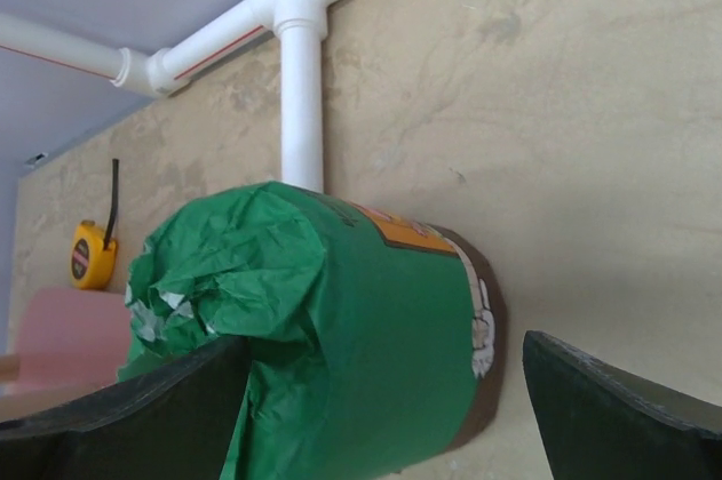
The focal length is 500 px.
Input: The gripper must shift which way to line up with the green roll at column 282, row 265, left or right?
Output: left
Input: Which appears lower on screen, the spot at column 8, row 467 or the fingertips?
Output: the spot at column 8, row 467
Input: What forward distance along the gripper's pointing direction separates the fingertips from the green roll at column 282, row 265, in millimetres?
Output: approximately 16 millimetres
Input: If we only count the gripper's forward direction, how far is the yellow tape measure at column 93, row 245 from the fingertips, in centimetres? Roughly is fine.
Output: approximately 24 centimetres
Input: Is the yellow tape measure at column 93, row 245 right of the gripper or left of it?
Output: left
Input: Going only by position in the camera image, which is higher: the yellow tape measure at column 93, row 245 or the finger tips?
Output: the yellow tape measure at column 93, row 245
